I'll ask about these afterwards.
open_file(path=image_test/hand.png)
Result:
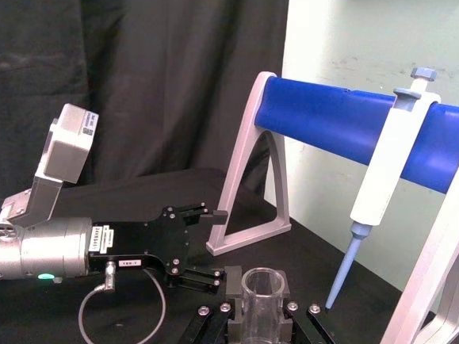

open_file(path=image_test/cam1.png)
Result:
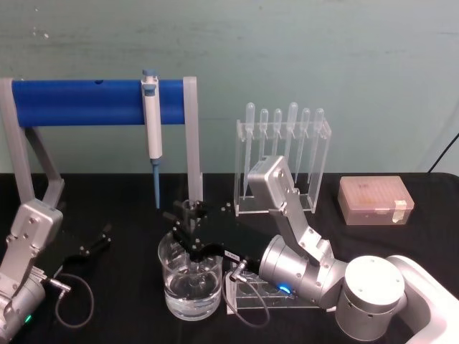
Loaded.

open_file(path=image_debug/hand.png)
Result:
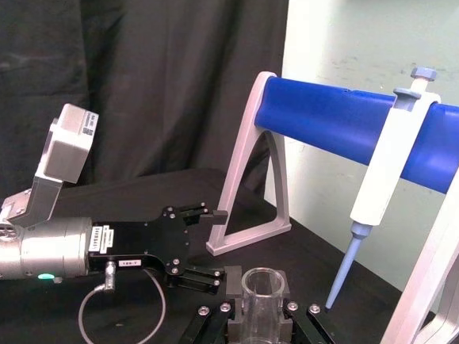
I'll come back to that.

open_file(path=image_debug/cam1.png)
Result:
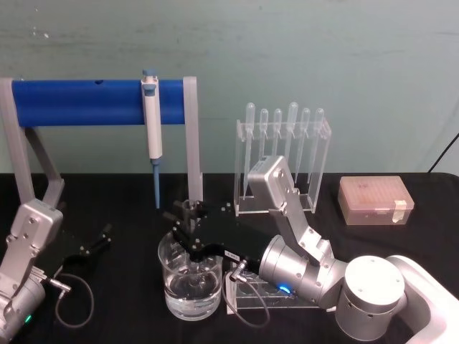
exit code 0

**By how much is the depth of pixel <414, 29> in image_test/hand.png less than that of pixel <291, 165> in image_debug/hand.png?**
15.5 inches

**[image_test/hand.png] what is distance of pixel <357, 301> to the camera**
around 16.5 inches

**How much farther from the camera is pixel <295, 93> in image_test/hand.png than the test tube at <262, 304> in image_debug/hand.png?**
10.4 inches

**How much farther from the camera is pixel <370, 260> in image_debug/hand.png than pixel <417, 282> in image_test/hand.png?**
22.7 inches

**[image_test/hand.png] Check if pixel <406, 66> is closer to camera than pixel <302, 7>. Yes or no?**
yes

